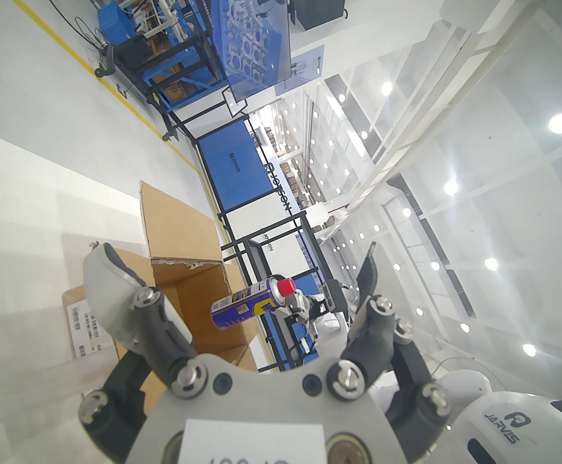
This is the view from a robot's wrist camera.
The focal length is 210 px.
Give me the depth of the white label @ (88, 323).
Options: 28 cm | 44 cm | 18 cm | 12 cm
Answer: 28 cm
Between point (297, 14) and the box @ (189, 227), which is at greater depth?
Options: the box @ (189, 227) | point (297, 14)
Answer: point (297, 14)
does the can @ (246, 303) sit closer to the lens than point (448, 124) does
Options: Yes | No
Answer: Yes
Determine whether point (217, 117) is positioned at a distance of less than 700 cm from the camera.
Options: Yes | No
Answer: Yes
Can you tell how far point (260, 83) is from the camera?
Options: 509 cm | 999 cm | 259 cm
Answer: 259 cm
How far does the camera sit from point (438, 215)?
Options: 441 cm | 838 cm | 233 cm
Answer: 441 cm
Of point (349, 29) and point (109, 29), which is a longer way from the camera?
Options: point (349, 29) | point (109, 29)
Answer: point (349, 29)
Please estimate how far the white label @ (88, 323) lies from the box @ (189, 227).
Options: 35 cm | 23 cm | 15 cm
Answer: 23 cm
